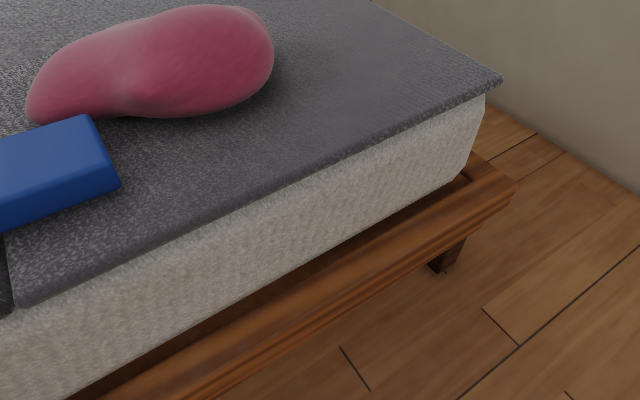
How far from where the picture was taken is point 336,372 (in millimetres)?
986

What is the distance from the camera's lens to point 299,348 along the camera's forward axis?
1.027 meters

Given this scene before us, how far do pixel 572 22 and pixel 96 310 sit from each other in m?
1.555

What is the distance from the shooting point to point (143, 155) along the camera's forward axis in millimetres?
576

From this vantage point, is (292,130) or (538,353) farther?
(538,353)

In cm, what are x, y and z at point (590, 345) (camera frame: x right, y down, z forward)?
(70.1, 37.7, 102.4)

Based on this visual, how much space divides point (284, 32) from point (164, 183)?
453 millimetres

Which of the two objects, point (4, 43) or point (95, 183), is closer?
point (95, 183)

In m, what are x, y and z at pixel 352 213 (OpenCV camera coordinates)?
(0.058, 0.024, 0.706)

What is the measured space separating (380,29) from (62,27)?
67.8 centimetres

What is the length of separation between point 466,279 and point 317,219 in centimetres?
69.2

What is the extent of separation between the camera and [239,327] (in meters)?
0.671

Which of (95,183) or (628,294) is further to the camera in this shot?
(628,294)

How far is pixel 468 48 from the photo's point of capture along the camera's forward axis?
5.552 ft

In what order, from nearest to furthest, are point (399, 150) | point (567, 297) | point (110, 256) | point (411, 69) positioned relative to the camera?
point (110, 256), point (399, 150), point (411, 69), point (567, 297)

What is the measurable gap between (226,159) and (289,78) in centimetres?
22.5

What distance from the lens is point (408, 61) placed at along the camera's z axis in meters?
0.740

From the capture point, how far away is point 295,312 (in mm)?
688

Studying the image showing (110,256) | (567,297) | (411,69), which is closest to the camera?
(110,256)

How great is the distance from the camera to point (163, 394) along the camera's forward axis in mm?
603

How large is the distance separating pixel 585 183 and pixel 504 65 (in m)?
0.552

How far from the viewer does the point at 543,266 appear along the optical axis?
1.180 metres

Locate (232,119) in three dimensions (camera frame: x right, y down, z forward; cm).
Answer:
(-14.0, -12.8, 63.0)
